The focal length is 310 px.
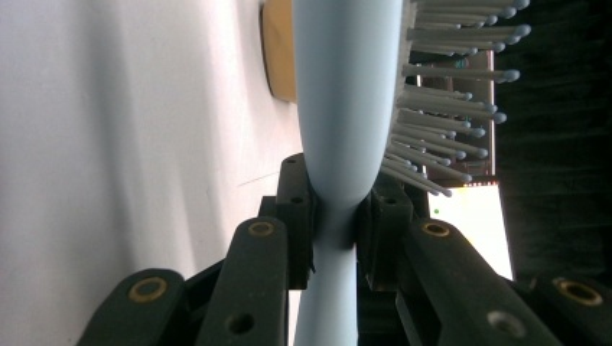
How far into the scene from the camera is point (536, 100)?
2269 mm

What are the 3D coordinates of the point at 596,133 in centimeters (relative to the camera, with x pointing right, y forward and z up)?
(209.3, 223.9, 28.4)

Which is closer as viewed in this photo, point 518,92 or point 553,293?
point 553,293

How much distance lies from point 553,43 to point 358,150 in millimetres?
2953

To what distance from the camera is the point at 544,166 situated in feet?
7.515

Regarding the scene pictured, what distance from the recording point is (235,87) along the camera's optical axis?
6.97 inches

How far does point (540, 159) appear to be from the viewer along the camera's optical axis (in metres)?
2.292

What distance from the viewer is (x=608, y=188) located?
7.364 feet

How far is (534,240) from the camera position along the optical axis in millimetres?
2301

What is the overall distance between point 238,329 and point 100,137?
0.250 feet

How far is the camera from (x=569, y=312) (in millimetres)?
52

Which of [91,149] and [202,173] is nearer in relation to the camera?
[91,149]

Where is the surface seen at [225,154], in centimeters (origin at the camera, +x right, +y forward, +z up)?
(-4.1, 16.1, 0.9)

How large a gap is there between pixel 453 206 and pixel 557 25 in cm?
175.5

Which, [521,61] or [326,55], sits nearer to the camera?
[326,55]

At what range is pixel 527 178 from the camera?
7.568 feet

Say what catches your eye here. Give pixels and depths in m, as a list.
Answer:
- hairbrush (350, 108): 0.067 m
- cup (277, 49): 0.211 m

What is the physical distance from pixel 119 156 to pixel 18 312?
0.154 feet
